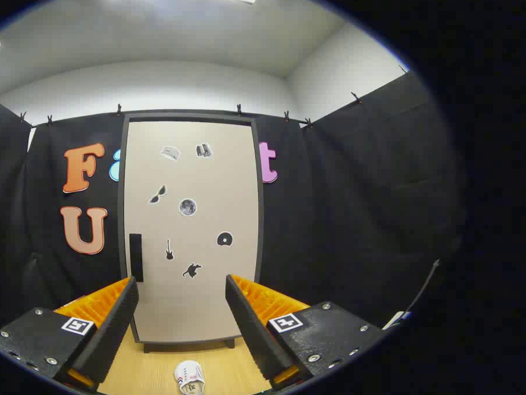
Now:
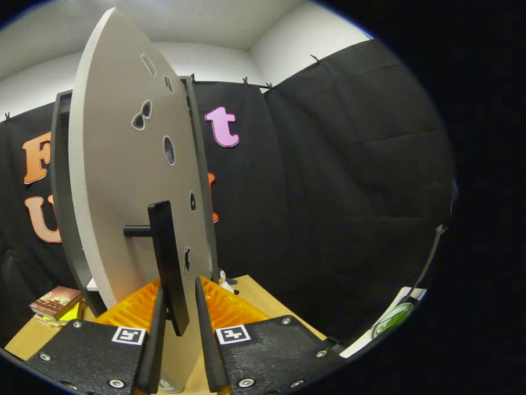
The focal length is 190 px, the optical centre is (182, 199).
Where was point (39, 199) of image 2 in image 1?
[77, 210]
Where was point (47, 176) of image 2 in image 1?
[89, 189]
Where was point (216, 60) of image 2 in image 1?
[253, 92]
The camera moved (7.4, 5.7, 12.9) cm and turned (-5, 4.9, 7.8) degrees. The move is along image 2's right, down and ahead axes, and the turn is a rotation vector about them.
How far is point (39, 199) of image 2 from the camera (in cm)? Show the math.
Same point in image 1: (77, 210)
Lens distortion: too large to triangulate
Depth by eye ≈ 79.2 cm
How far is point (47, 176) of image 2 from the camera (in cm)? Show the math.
Same point in image 1: (89, 189)
Lens distortion: too large to triangulate
Depth by eye ≈ 79.5 cm
